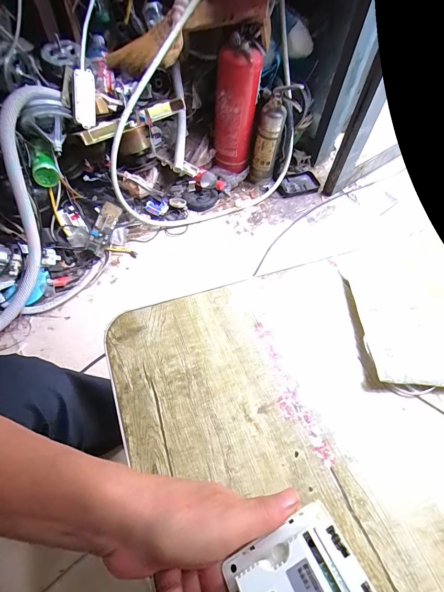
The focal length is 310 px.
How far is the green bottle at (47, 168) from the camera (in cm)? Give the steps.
Edges: (38, 152), (51, 188)
Actual span ≈ 11.1 cm
Span in the image = sqrt((51 - 38)^2 + (188 - 152)^2) = 38 px
Depth = focal length * actual span / span in the image = 310 * 11.1 / 38 = 90.6 cm
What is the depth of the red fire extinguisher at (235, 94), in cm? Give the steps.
Edges: (241, 36), (222, 168)
Actual span ≈ 46.9 cm
Span in the image = sqrt((241 - 222)^2 + (168 - 36)^2) = 133 px
Depth = focal length * actual span / span in the image = 310 * 46.9 / 133 = 109.3 cm
